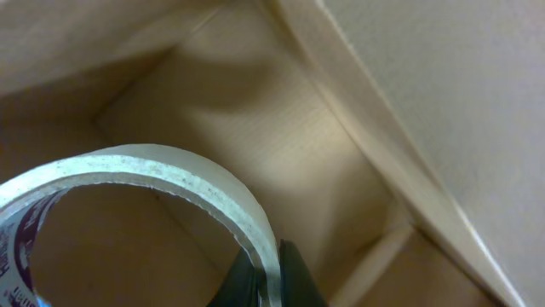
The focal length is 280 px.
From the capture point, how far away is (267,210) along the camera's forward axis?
0.614 feet

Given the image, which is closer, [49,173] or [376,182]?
[49,173]

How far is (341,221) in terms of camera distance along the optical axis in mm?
187

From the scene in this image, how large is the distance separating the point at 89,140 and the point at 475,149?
0.666ft

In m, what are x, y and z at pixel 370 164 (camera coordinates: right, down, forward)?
(0.063, 0.007, 0.174)

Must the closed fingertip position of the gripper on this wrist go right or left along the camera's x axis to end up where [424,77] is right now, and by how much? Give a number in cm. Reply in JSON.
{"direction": "right", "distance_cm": 4.4}

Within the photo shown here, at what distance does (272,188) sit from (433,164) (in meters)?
0.119

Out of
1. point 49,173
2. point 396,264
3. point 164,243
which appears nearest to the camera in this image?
point 49,173

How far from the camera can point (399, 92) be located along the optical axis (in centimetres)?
7.4

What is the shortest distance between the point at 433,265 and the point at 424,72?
110 millimetres

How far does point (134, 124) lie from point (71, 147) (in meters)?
0.038

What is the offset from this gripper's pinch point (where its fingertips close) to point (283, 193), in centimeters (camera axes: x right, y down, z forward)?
(0.9, -0.8, 9.1)

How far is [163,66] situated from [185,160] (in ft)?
0.385

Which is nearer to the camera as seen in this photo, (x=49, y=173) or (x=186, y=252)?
(x=49, y=173)

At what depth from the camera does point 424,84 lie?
0.077 metres

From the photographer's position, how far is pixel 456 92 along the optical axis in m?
0.081

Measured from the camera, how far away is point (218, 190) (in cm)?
7.4

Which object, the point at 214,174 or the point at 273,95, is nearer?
the point at 214,174

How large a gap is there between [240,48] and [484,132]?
0.441ft

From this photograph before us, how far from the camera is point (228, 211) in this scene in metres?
0.075

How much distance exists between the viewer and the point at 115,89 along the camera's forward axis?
0.172 meters

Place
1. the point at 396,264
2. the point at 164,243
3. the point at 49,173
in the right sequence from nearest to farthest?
the point at 49,173
the point at 396,264
the point at 164,243

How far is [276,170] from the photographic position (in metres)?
0.183

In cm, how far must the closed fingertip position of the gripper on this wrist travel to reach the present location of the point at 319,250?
10.8

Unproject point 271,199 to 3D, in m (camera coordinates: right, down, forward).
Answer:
(0.001, 0.032, 0.186)

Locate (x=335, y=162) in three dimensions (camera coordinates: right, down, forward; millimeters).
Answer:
(42, 6, 180)

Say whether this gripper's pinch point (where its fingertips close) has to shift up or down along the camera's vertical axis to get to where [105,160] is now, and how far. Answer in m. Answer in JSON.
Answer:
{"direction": "up", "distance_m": 0.033}
